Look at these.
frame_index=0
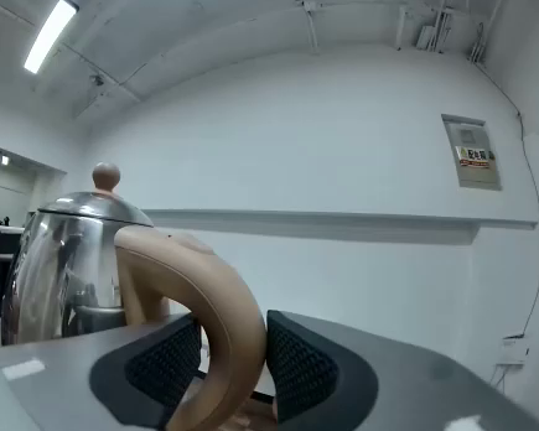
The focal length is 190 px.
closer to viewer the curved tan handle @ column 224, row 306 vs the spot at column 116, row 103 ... The curved tan handle @ column 224, row 306.
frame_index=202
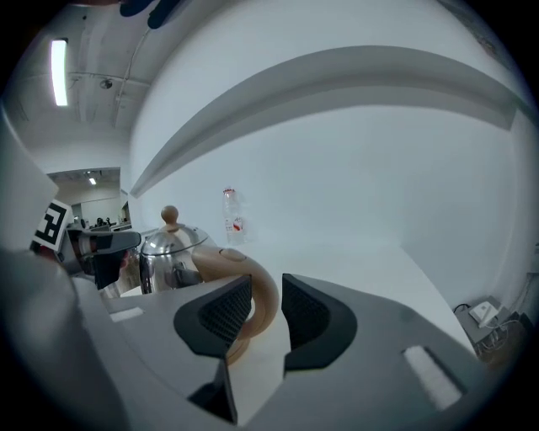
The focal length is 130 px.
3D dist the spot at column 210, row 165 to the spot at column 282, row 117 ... 1.7 feet.
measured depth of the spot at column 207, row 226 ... 2.7 feet.
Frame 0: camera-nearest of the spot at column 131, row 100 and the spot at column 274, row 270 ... The spot at column 274, row 270.
